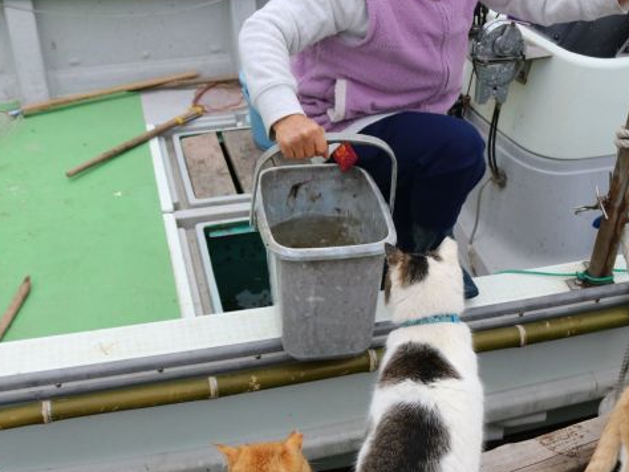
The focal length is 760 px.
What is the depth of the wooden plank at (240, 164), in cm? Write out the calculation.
Edge pixels: (226, 129), (249, 193)
Actual size ≈ 31.9 cm
Size in the image = √((249 − 226)² + (193 − 129)²) = 68 px
Depth = focal length × actual size / size in the image = 760 × 31.9 / 68 = 356.5 cm
